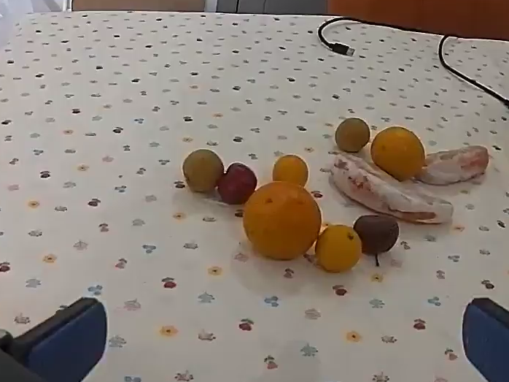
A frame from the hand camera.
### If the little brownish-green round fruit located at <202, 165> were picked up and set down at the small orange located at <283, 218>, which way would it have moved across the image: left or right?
right

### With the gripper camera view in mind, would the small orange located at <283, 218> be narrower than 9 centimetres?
yes

